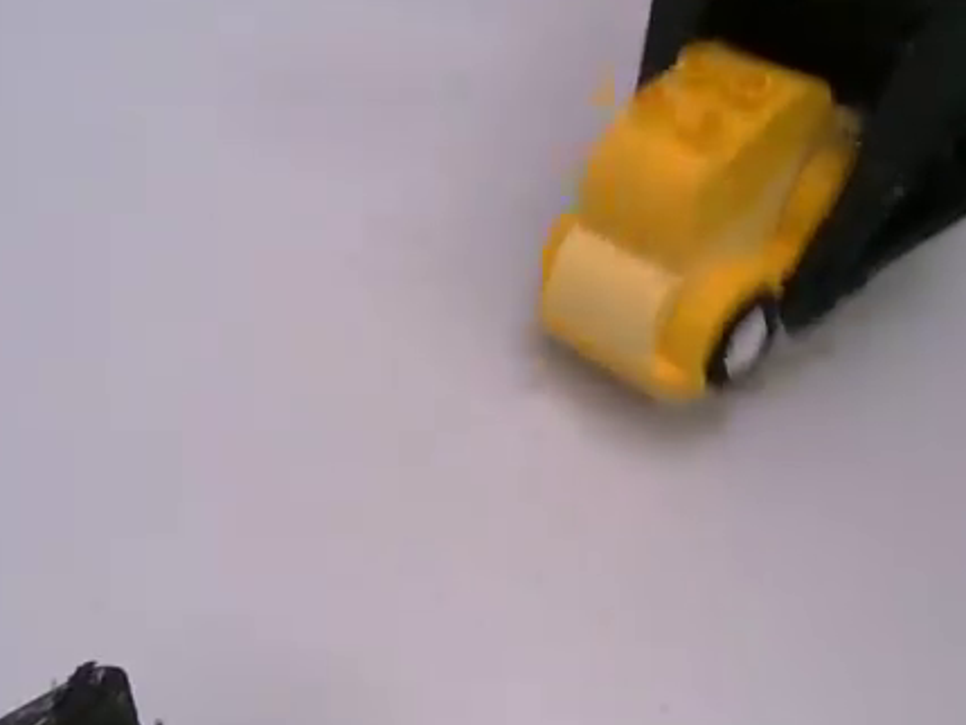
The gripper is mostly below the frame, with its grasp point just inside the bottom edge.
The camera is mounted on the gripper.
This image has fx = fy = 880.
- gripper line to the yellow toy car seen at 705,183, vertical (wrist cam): 3 cm up
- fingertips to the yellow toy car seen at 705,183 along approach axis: 12 cm
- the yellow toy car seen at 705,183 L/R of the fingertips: right
